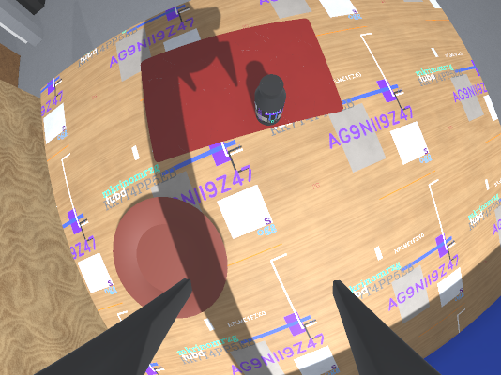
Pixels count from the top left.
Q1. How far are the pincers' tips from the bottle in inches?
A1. Something like 10.3 inches.

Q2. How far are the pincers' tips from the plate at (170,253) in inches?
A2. Something like 13.5 inches.

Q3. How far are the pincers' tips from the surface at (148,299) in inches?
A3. Something like 15.2 inches.

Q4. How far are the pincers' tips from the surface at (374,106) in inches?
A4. Something like 16.5 inches.

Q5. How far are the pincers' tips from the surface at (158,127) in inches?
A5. Something like 15.2 inches.

